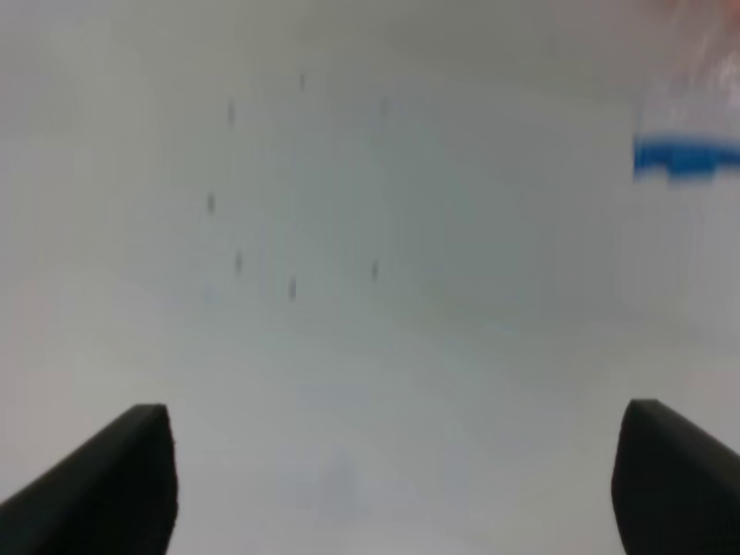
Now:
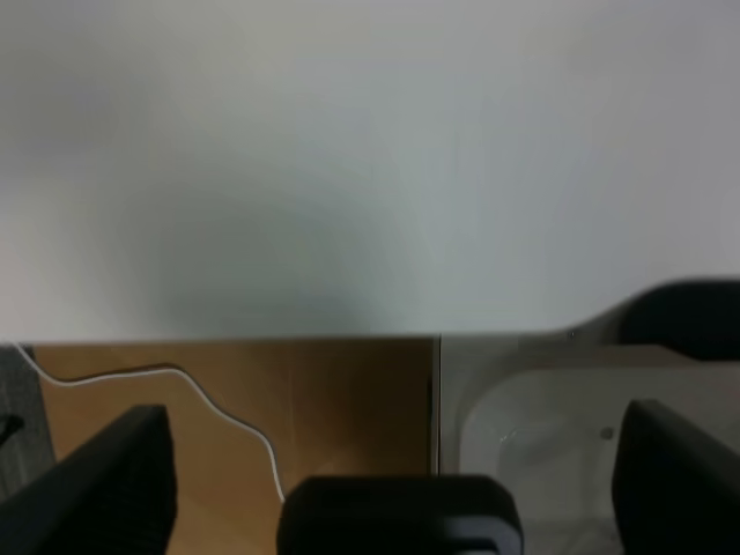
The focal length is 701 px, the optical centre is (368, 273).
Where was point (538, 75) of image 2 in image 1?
out of view
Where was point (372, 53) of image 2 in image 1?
out of view
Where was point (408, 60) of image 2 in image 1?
out of view
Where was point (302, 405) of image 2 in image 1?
out of view
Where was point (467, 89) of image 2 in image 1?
out of view
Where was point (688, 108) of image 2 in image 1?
out of view
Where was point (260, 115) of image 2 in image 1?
out of view
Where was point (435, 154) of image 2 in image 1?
out of view
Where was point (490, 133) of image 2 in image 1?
out of view
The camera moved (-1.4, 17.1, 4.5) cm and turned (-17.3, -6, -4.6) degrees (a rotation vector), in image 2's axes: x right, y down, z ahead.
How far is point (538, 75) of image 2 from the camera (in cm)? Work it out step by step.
Match in image 1: out of view, so can't triangulate
Estimated depth ≈ 26.9 cm
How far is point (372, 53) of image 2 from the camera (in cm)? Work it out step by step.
Match in image 1: out of view, so can't triangulate
Estimated depth ≈ 26.1 cm
